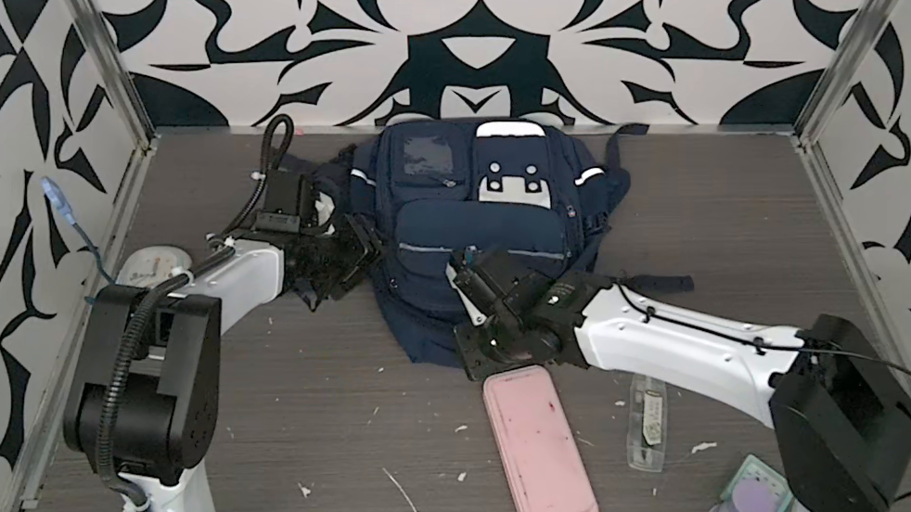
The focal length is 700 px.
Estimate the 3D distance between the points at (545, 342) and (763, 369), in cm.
19.1
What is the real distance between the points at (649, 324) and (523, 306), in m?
0.145
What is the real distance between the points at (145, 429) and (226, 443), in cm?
42.7
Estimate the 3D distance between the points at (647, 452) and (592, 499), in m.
0.103
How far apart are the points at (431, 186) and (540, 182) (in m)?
0.172
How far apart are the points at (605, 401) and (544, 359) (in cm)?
32.1
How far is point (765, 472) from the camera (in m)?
0.849
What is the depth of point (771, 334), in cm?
52.4
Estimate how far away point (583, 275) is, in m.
0.666
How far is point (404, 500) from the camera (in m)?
0.850
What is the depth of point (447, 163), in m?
1.125
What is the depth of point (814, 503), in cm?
51.1
